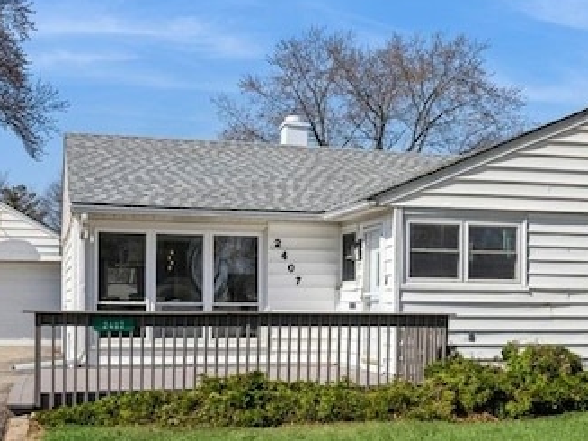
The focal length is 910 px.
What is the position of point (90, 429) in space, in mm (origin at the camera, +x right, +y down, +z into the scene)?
(-1941, 1992, 8545)

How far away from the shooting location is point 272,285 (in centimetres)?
1399

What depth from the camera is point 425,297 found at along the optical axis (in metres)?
11.9

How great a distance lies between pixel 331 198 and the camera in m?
14.9

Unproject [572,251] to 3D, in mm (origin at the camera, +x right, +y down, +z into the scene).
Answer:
(3889, 429, 12611)

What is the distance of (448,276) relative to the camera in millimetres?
12150

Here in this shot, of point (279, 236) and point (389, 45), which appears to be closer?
point (279, 236)

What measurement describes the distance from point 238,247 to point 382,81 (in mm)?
24681

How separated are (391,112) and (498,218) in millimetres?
25661

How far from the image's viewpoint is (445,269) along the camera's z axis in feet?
39.9

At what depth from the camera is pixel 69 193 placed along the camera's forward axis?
1407 centimetres

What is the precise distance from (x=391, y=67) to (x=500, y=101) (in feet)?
15.7

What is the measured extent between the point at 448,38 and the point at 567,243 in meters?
26.8

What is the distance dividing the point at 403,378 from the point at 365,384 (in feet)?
1.50

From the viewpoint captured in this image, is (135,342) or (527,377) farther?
(135,342)

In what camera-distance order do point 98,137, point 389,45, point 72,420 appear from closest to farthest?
point 72,420
point 98,137
point 389,45

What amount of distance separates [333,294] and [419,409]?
195 inches

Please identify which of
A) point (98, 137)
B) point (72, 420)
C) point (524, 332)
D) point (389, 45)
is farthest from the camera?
point (389, 45)

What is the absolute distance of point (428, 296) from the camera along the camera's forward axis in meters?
12.0

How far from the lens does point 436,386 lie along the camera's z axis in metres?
9.80

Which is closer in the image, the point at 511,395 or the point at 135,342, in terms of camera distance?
the point at 511,395

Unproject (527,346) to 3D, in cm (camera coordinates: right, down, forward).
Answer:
(308, 166, 1185)

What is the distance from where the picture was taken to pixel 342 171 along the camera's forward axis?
16744 millimetres
